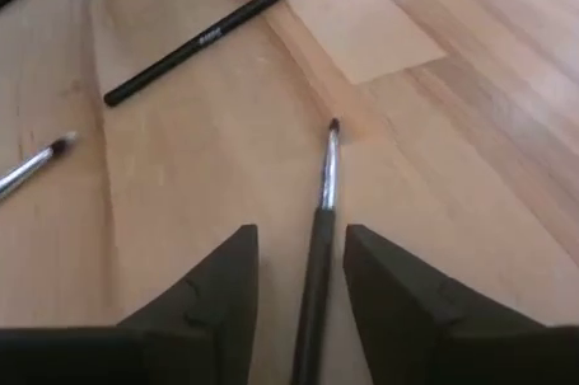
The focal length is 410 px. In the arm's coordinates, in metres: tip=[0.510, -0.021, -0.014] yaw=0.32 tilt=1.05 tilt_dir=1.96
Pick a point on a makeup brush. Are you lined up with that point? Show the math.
Makeup brush: at (318, 253)
Going straight down, the gripper lands at: (307, 241)
Error right in the image: about 0.003 m
Error up in the image: about -0.006 m
Image right, in the arm's axes = (cos(yaw), sin(yaw)) = (cos(0.32), sin(0.32)) = (0.949, 0.315)
Image up, in the arm's axes = (-sin(yaw), cos(yaw)) = (-0.315, 0.949)
Move = error right * image right + error up * image up = 0.003 * (0.949, 0.315) + (-0.006) * (-0.315, 0.949) = (0.005, -0.005) m
Goal = tip + move = (0.510, -0.021) + (0.005, -0.005) = (0.515, -0.026) m
Distance to move = sqrt(0.005^2 + (-0.005)^2) = 0.007 m
Lined up (within 0.02 m)? 0.007 < 0.02, so yes
